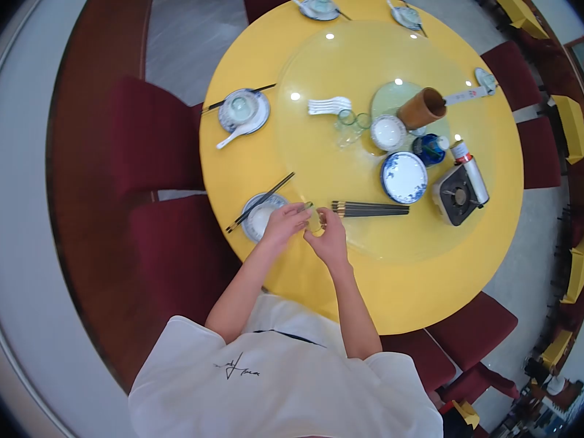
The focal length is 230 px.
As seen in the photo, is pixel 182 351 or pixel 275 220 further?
pixel 275 220

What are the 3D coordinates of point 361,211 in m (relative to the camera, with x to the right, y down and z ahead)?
(0.211, -0.022, 0.664)

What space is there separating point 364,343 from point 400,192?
0.45 meters

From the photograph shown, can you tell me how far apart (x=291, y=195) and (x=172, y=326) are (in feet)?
1.56

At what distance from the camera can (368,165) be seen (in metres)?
0.66

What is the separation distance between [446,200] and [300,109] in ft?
1.79

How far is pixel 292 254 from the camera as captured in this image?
706 millimetres

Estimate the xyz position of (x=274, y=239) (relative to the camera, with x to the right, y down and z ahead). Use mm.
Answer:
(-39, 43, 485)

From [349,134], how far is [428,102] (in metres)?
0.26

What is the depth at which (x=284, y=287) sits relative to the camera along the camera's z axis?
27.52 inches

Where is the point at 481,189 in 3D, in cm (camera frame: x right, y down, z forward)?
(66.1, -10.2, 57.4)

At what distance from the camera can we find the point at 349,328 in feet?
1.41

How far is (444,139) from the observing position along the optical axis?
541 mm

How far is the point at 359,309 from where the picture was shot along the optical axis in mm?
434

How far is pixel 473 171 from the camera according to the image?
568mm

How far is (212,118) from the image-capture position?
64.6 cm

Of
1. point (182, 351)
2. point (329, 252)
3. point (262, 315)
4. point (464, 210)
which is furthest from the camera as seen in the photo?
point (464, 210)

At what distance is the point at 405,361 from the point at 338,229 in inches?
13.09

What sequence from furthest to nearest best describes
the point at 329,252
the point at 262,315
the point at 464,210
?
the point at 464,210 > the point at 262,315 > the point at 329,252

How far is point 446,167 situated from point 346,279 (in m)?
0.59

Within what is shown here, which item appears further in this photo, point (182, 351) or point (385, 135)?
point (385, 135)

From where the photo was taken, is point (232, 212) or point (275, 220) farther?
point (232, 212)

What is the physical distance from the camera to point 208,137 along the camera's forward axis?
65.2 centimetres
